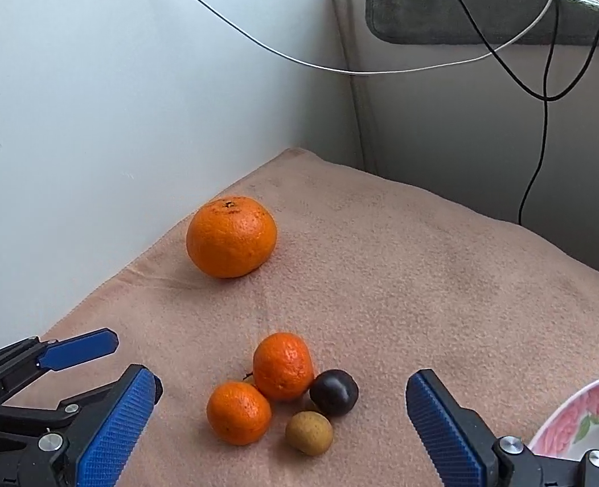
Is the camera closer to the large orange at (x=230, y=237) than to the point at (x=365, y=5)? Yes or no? Yes
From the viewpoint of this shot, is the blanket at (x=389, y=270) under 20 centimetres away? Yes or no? No
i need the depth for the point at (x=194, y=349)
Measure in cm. 23.6 centimetres
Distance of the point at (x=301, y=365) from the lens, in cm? 18.3 centimetres
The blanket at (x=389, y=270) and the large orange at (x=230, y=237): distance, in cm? 11.9 centimetres
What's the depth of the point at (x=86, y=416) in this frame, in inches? 2.9 inches
